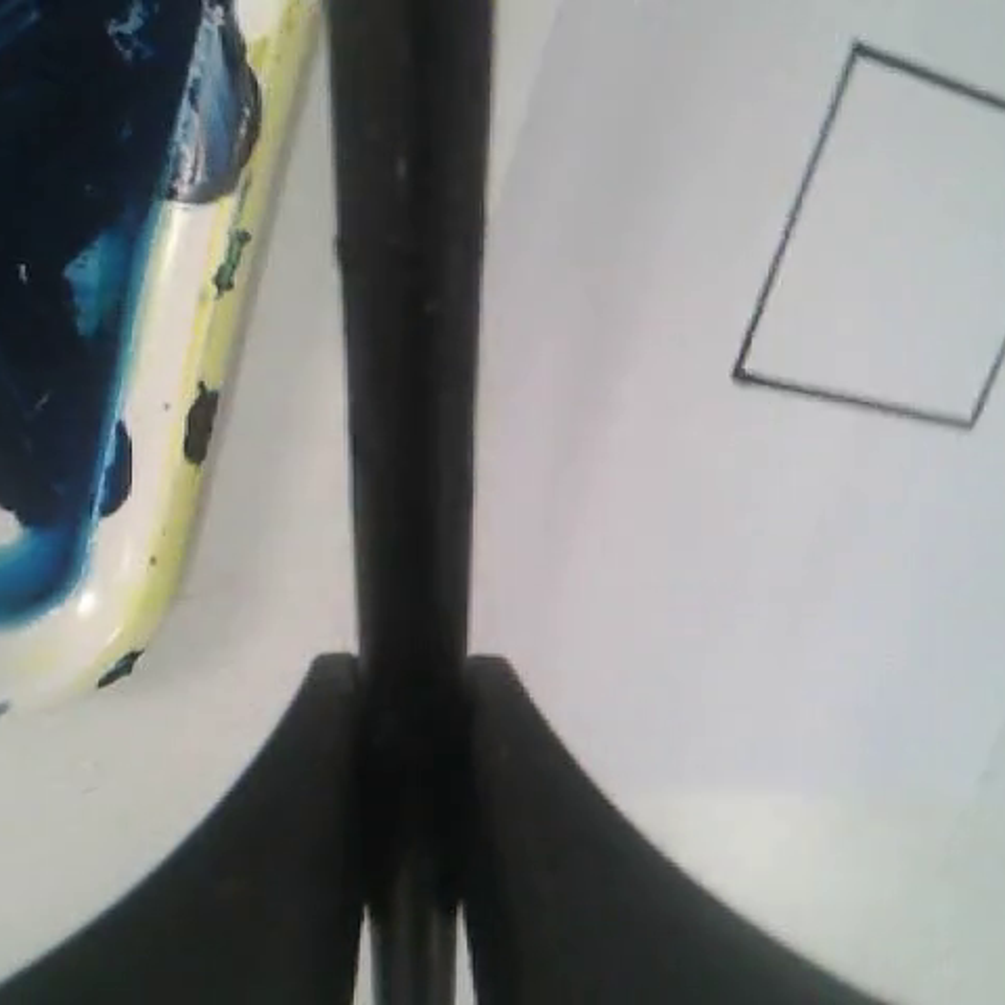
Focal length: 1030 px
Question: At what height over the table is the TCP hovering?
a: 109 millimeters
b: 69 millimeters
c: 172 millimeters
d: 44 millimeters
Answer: a: 109 millimeters

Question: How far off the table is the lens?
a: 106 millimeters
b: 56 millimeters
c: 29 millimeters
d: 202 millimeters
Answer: d: 202 millimeters

